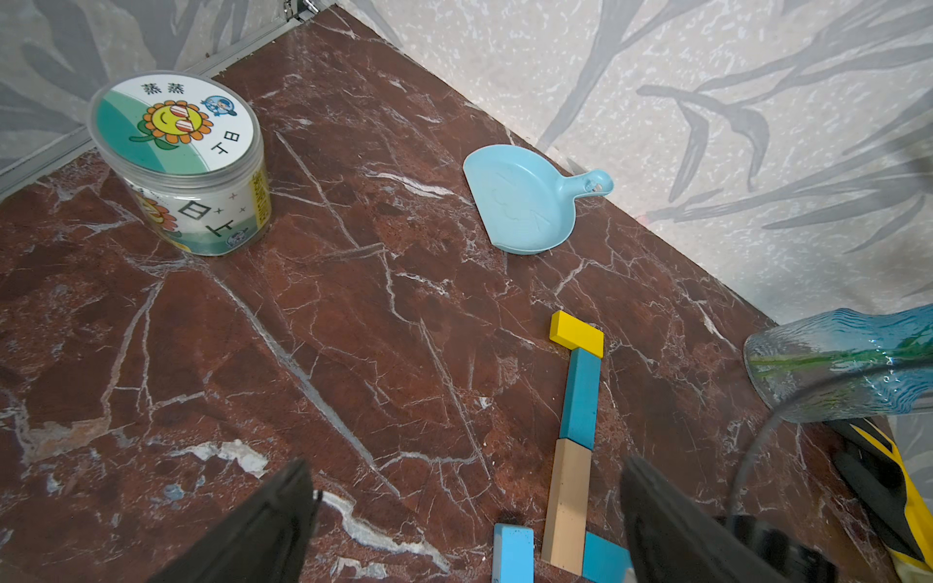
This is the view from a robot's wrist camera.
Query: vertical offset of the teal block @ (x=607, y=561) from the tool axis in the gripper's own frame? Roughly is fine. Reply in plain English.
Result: For the arm to point straight at the teal block @ (x=607, y=561), its up/down shift in the tool frame is 22 centimeters down.
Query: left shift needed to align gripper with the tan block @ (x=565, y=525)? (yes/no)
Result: no
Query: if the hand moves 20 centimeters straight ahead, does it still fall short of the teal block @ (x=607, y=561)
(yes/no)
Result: no
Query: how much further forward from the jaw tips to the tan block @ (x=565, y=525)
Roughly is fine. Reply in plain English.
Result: 10 centimeters or so.
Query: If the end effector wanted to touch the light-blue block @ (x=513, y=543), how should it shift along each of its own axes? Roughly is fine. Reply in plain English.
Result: Go 4 centimeters right, 19 centimeters down and 8 centimeters forward.
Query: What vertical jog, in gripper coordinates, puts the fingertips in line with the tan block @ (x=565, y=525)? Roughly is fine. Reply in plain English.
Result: The TCP, moving up or down in the tool frame to center on the tan block @ (x=565, y=525), needs to go 20 centimeters down.
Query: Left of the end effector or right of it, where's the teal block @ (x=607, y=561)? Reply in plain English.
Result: Hmm, right.
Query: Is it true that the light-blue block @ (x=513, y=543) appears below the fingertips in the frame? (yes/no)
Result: Yes.
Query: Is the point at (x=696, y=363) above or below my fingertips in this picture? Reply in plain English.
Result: The point at (x=696, y=363) appears above the fingertips in the picture.
